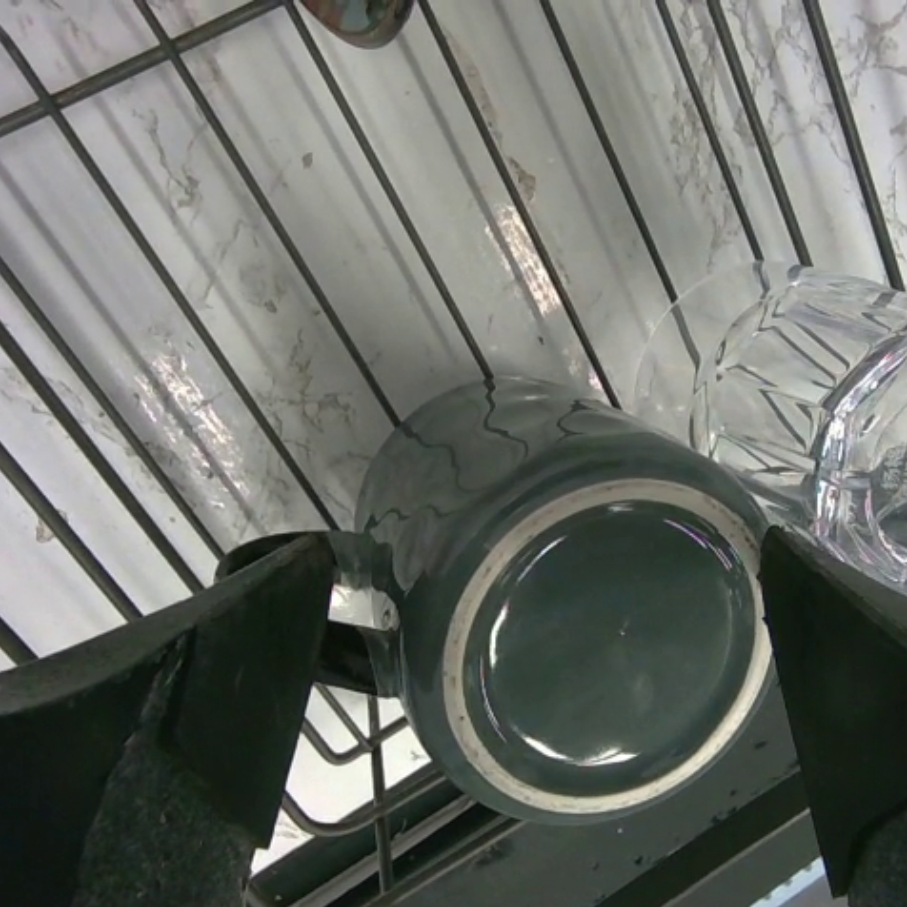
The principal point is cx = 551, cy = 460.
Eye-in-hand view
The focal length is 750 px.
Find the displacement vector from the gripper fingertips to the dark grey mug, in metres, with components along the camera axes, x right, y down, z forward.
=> (0.005, 0.014, -0.014)
